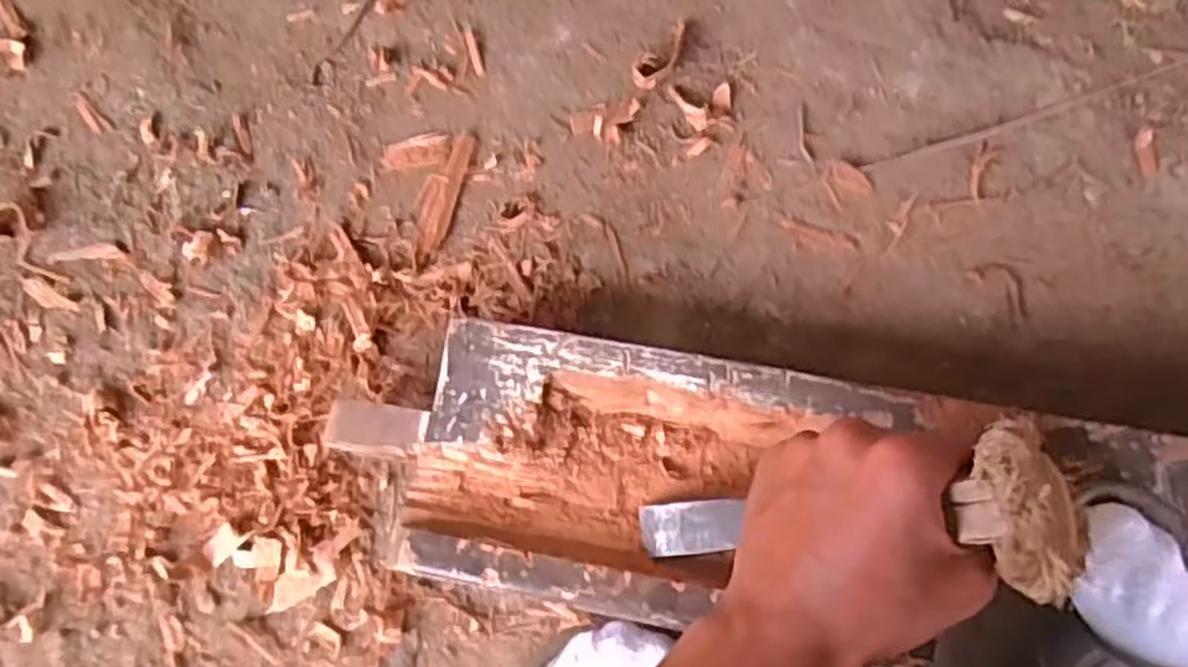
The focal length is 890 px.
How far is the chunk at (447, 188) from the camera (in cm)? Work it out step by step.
Edge pixels: (463, 132), (420, 259)
Physical size: about 7.9 cm
Size in the image = sqrt((463 - 420)^2 + (259 - 132)^2) = 134 px
Distance = focal length * physical size / size in the image = 890 * 7.9 / 134 = 52.5 cm
